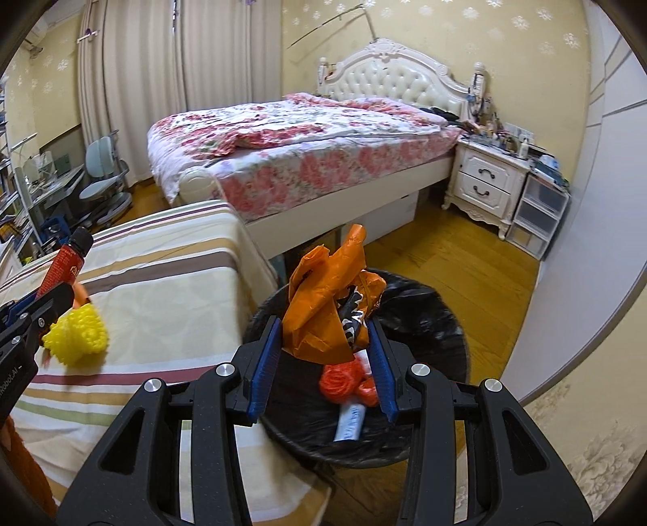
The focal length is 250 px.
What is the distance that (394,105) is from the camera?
59.05 inches

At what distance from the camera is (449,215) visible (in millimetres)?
1619

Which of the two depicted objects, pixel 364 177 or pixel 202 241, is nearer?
pixel 202 241

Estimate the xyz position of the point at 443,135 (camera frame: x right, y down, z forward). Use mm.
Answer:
(712, -750, 1236)

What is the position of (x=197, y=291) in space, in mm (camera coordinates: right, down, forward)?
(-132, 31, 235)

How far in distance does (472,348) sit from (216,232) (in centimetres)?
97.1

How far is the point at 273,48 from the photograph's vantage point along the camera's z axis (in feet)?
7.303

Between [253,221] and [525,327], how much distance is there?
118.8 cm

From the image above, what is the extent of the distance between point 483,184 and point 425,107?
874mm

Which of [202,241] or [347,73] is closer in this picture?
[202,241]

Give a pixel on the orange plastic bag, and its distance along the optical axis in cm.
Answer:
(324, 312), 10.6 cm

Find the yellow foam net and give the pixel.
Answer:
[79,336]

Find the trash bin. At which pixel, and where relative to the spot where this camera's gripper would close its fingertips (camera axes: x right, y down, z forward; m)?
(445, 324), offset (0.155, 0.045, 0.160)

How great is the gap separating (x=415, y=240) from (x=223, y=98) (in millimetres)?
2593

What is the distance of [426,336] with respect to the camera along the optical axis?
1.000 feet

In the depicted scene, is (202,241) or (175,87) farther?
(175,87)

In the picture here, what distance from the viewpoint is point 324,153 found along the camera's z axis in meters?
0.779

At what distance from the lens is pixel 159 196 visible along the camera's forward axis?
6.380ft

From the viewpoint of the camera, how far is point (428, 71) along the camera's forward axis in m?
1.486

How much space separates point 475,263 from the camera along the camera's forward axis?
1221mm
